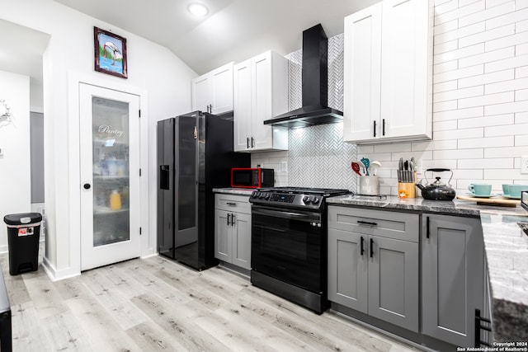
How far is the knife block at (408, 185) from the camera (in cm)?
218.8
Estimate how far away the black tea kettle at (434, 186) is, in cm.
197.7
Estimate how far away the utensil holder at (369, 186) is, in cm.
236.7
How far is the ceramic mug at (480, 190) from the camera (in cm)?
175.4
